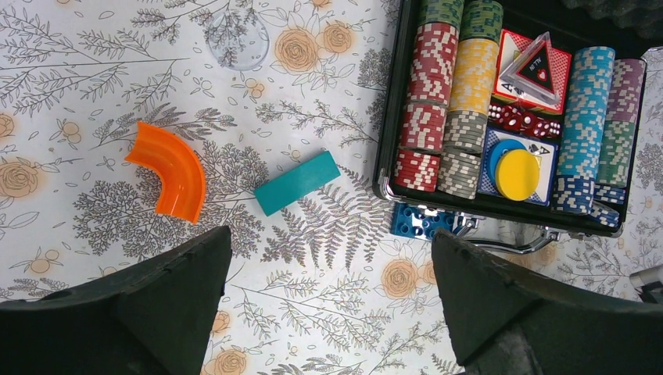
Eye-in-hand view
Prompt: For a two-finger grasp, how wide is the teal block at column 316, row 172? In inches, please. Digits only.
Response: 1.0

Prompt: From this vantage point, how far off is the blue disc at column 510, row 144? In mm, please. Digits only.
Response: 325

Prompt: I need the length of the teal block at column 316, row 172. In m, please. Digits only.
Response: 0.075

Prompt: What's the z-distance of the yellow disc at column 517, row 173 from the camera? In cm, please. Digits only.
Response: 32.2

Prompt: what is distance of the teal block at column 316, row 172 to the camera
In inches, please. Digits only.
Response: 11.7

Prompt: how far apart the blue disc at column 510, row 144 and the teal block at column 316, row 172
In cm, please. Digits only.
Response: 19.1

